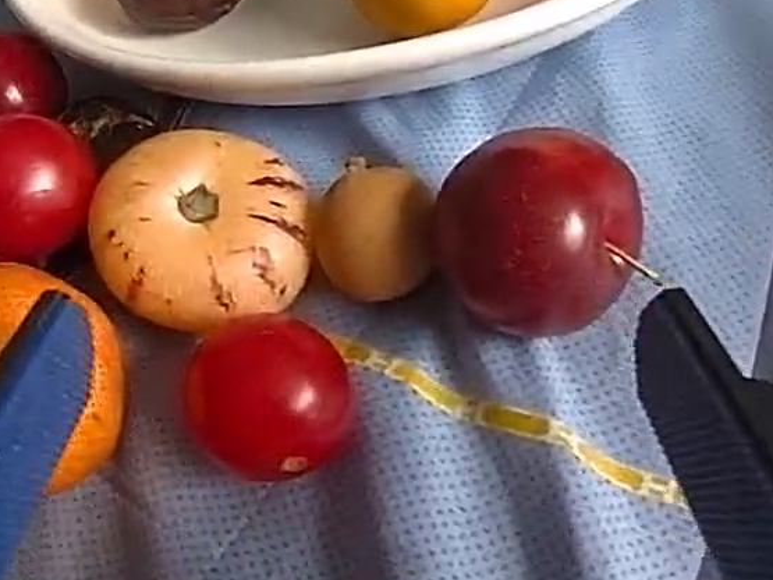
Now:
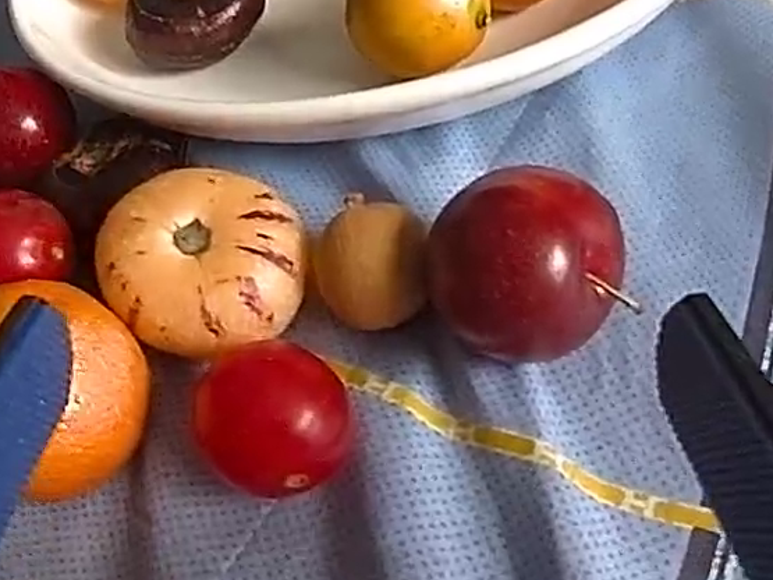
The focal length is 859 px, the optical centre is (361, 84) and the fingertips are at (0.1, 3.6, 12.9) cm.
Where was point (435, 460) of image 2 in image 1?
[442, 442]
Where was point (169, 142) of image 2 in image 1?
[159, 106]
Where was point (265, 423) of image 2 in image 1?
[262, 403]
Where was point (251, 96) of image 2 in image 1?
[247, 57]
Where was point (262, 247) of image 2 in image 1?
[274, 215]
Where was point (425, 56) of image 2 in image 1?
[429, 13]
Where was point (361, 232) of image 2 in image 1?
[364, 198]
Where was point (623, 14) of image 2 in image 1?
out of view
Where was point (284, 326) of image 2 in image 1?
[292, 298]
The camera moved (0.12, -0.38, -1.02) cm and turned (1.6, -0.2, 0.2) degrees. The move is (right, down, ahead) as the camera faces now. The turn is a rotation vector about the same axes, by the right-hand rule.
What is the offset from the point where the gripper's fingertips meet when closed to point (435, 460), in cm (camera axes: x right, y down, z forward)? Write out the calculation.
Same point in image 1: (442, 442)
Lens distortion: large, but it has little effect on this depth
With the camera's turn undone = (442, 442) rotated by (-1.6, 0.2, -0.2) degrees = (447, 470)
Shift in x = 447 - 435 = 12 px
Pixels from centre = 447 - 361 = 86 px
Depth = (focal length * move right - pixels from centre * move ahead) / shift = (859 * 0.12 - 86 * (-1.02)) / 12 = (103.08 - (-87.72)) / 12 = 190.8 / 12 = 15.9 cm
Right of the camera ≈ 1.5 cm
Down from the camera ≈ 7.5 cm
From the fingertips = (right, down, depth) - fingertips = (1.5, 7.5, 15.9) - (0.1, 3.6, 12.9) = (1.4, 3.9, 3.0) cm
Between the fingers? no
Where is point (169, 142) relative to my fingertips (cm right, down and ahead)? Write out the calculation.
Same point in image 1: (159, 106)
Lens distortion: too large to triangulate
Depth ≈ 22.2 cm
Right of the camera = (x - centre x) * depth / focal length = (169 - 361) * 22.2 / 859 = -5.0 cm
Down from the camera = (y - centre y) * depth / focal length = (142 - 84) * 22.2 / 859 = 1.5 cm
From the fingertips = (right, down, depth) - fingertips = (-5.0, 1.5, 22.2) - (0.1, 3.6, 12.9) = (-5.1, -2.1, 9.3) cm
Between the fingers? no
